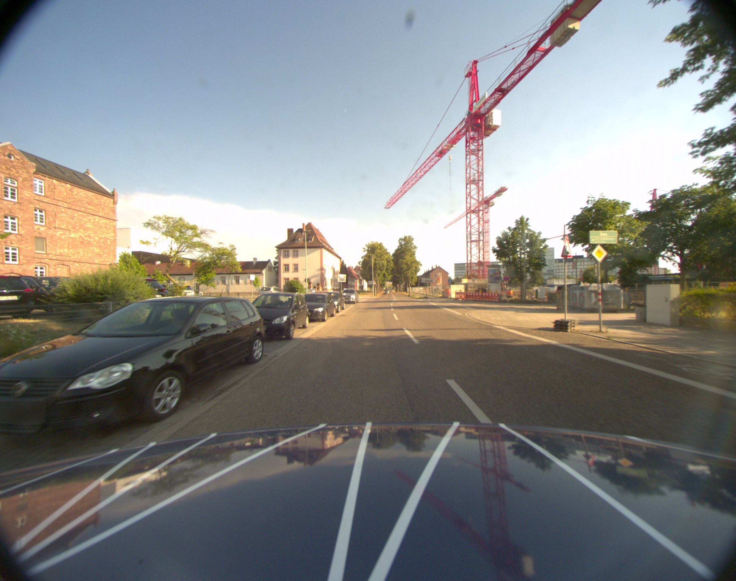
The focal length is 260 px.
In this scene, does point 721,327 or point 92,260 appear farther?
point 92,260

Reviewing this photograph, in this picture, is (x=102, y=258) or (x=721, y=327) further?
(x=102, y=258)

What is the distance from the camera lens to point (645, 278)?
49410 mm

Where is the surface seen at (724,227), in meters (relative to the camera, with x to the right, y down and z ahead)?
(22.48, -4.20, 16.37)

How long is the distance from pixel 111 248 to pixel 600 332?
202 feet

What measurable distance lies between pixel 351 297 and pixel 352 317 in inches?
513

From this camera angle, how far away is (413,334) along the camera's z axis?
9.26 metres

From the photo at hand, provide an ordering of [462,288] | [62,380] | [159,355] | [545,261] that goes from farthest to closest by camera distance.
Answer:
[462,288]
[545,261]
[159,355]
[62,380]

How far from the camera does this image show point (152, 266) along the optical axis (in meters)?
67.2

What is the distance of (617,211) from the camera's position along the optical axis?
16530 mm

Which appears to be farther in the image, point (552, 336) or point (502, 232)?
point (502, 232)

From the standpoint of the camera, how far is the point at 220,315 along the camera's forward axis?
4.50 m

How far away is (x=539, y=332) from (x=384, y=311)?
425 inches

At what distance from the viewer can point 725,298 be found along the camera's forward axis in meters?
8.00

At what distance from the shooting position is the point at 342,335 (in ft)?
31.2

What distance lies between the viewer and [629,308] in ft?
58.3

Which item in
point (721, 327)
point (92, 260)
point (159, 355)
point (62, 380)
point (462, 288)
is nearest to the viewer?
point (62, 380)

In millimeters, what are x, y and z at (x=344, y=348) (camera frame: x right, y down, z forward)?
(-715, 1598, 7515)

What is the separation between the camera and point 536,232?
28875mm

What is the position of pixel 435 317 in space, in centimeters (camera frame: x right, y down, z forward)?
(356, 131, 1394)

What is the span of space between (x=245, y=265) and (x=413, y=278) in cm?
4490

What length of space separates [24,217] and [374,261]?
169ft

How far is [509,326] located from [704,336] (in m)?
5.20
